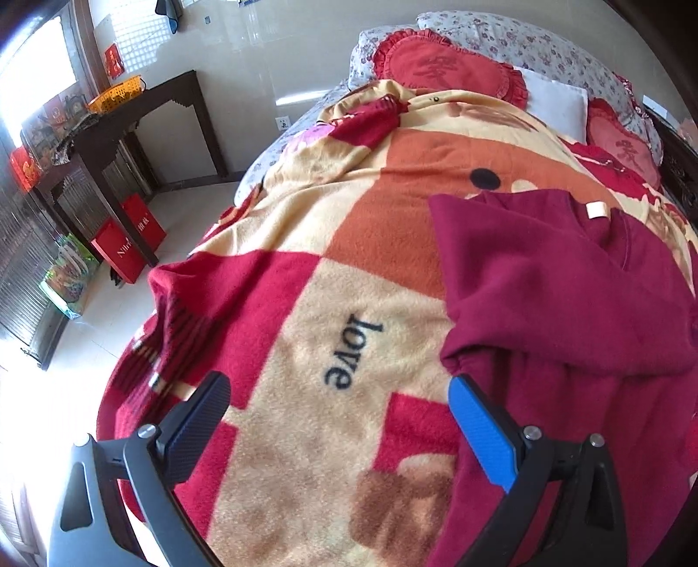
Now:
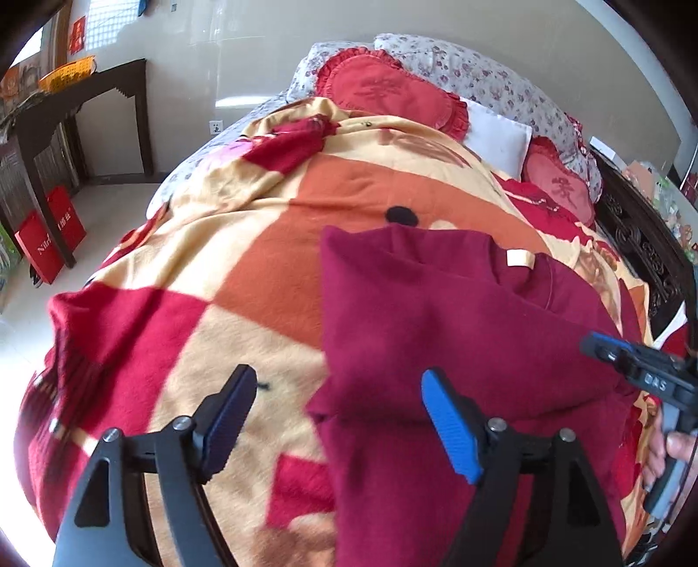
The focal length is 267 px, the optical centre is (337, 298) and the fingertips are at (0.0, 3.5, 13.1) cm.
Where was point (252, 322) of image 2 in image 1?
[363, 272]
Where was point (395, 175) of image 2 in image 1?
[472, 142]
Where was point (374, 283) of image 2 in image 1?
[483, 235]
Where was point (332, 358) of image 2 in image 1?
[456, 300]
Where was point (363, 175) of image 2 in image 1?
[443, 144]
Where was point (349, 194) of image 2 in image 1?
[434, 160]
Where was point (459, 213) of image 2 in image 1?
[535, 172]
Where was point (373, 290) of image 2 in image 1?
[484, 241]
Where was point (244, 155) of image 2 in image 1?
[330, 134]
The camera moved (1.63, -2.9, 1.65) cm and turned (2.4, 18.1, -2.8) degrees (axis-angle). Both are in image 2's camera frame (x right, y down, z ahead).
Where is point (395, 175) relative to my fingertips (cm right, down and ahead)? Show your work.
Same point in image 1: (472, 142)
Lens distortion: too large to triangulate
Estimated depth ~ 29.0 cm
Right of the camera ~ 7.0 cm
Down from the camera ~ -14.7 cm
Offset = (right, down, depth) - fingertips = (7.0, -14.7, 29.0) - (0.0, 3.5, 13.1) = (7.0, -18.2, 15.9) cm
Between the fingers? no
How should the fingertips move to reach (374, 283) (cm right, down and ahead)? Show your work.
Same point in image 1: (483, 235)
Lens distortion: too large to triangulate
Estimated depth ~ 18.6 cm
Right of the camera = (x - centre x) * depth / focal length = (374 - 337) * 18.6 / 267 = 2.6 cm
Down from the camera = (y - centre y) * depth / focal length = (283 - 298) * 18.6 / 267 = -1.0 cm
Offset = (right, down, depth) - fingertips = (2.6, -1.0, 18.6) - (0.0, 3.5, 13.1) = (2.6, -4.5, 5.5) cm
Between the fingers? no
